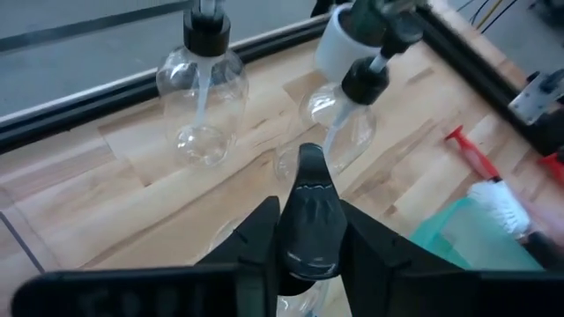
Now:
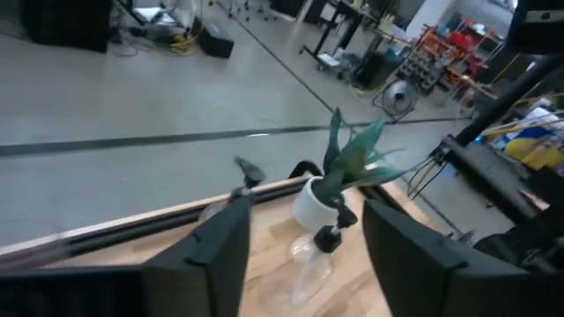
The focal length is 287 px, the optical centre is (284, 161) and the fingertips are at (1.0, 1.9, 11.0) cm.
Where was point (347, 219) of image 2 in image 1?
[400, 33]
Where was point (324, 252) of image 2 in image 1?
[359, 104]
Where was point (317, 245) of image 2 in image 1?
[348, 93]
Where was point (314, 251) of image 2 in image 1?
[343, 104]
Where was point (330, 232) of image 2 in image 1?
[367, 68]
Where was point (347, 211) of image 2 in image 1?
[400, 18]
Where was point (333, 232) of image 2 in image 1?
[373, 69]
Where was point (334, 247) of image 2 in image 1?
[375, 95]
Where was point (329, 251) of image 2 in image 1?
[366, 102]
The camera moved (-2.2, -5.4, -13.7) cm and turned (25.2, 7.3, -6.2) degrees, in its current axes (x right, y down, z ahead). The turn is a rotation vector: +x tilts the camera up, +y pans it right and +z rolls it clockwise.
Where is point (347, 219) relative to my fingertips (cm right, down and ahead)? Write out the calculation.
Match in image 1: (400, 33)
Lens distortion: small
Corrected for the turn = (400, 33) rotated by (-25.2, -7.3, 6.2) degrees = (357, 179)
Shift in y = 179 − 219 = -40 px
Pixels from centre = 179 − 161 = 18 px
Depth = (focal length × move down − pixels from centre × move ahead) / shift = (287 × (-5.4) − 18 × (-13.7)) / (-40) = (-1549.8 − (-246.6)) / (-40) = -1303.2 / (-40) = 32.6 cm
Right of the camera = (x − centre x) × depth / focal length = (347 − 284) × 32.6 / 287 = 7.2 cm
Down from the camera = (y − centre y) × depth / focal length = (219 − 161) × 32.6 / 287 = 6.6 cm
Offset = (right, down, depth) − fingertips = (7.2, 6.6, 32.6) − (1.0, 1.9, 11.0) = (6.2, 4.7, 21.6) cm
Between the fingers? no
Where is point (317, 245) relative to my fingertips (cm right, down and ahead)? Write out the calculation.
Match in image 1: (348, 93)
Lens distortion: small
Corrected for the turn = (348, 93) rotated by (-25.2, -7.3, 6.2) degrees = (310, 227)
Shift in y = 227 − 245 = -18 px
Pixels from centre = 227 − 161 = 66 px
Depth = (focal length × move down − pixels from centre × move ahead) / shift = (287 × (-5.4) − 66 × (-13.7)) / (-18) = (-1549.8 − (-904.2)) / (-18) = -645.6 / (-18) = 35.9 cm
Right of the camera = (x − centre x) × depth / focal length = (317 − 284) × 35.9 / 287 = 4.1 cm
Down from the camera = (y − centre y) × depth / focal length = (245 − 161) × 35.9 / 287 = 10.5 cm
Offset = (right, down, depth) − fingertips = (4.1, 10.5, 35.9) − (1.0, 1.9, 11.0) = (3.1, 8.6, 24.9) cm
Between the fingers? no
